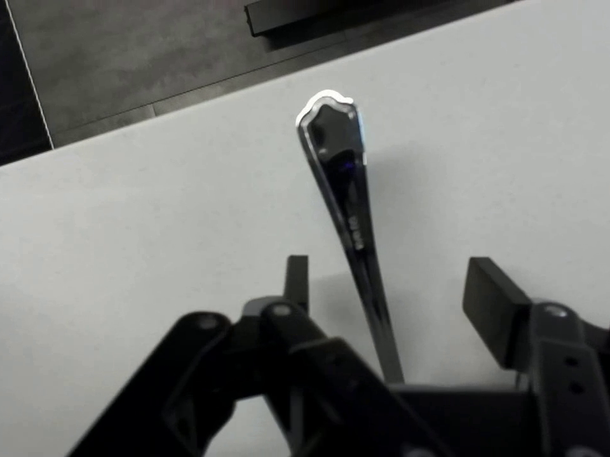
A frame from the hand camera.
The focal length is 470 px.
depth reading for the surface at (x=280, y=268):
0.193 metres.
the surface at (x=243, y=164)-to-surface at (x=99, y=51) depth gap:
0.929 metres.
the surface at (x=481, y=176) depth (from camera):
0.179 metres.
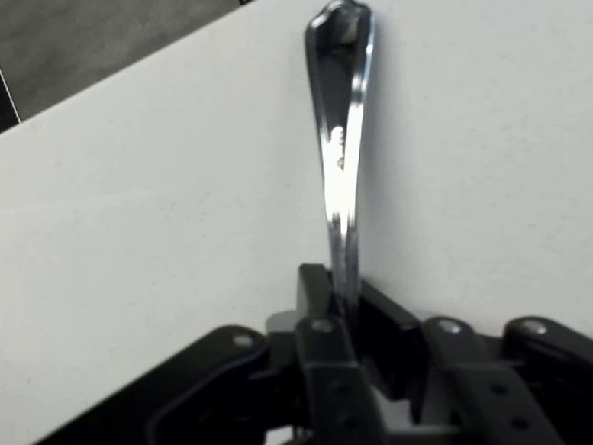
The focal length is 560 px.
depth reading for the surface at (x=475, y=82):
0.161 metres.
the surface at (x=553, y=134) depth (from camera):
0.159 metres.
